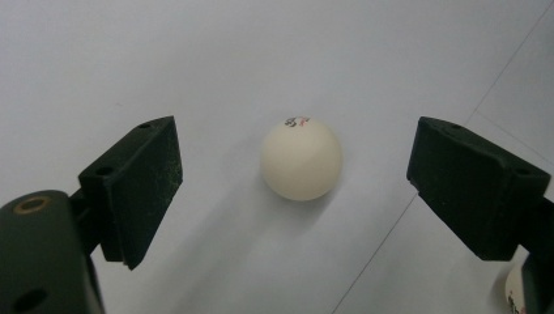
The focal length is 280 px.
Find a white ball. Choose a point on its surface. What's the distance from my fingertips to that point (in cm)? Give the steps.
Where the fingertips would meet: at (289, 144), depth ≈ 10.8 cm
White ball: at (301, 158), depth ≈ 12.0 cm
Ahead = object depth - fingertip depth = 12.0 - 10.8 = 1.2 cm
Right of the fingertips ≈ 0.6 cm
Down from the fingertips ≈ 0.5 cm
Straight-line distance = sqrt(ahead^2 + right^2 + down^2) = sqrt(1.2^2 + 0.6^2 + 0.5^2) = 1.4 cm
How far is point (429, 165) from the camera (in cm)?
9.1
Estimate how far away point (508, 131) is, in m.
0.177
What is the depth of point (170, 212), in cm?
14.3
